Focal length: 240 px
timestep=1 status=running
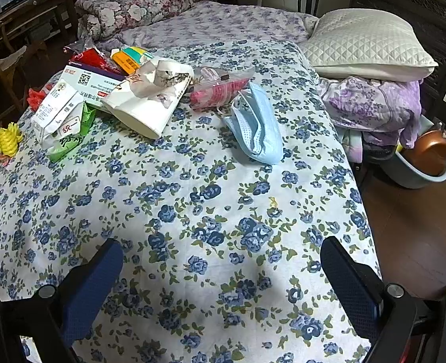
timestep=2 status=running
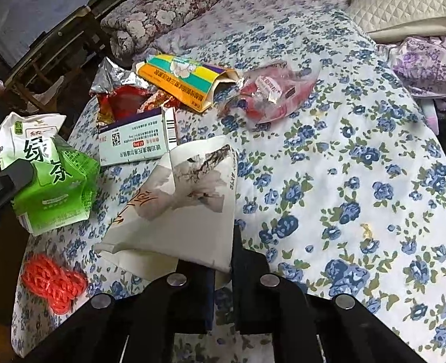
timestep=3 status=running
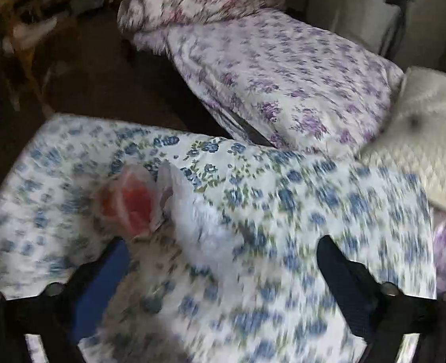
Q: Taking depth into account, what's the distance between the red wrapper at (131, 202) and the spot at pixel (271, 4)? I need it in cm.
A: 131.2 cm.
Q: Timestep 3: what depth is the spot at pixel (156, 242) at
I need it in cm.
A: 18.7 cm.
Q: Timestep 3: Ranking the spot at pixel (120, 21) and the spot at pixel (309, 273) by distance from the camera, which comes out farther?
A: The spot at pixel (120, 21).
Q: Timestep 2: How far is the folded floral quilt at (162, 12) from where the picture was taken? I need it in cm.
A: 99.2 cm.
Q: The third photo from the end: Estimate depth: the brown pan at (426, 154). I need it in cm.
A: 62.1 cm.
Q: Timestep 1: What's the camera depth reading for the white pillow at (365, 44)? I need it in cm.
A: 41.3 cm.
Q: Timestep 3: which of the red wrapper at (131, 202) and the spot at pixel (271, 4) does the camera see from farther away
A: The spot at pixel (271, 4).
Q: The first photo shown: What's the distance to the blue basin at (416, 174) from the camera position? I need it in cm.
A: 63.6 cm.
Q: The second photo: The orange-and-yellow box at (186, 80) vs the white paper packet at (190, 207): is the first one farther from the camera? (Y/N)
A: Y.
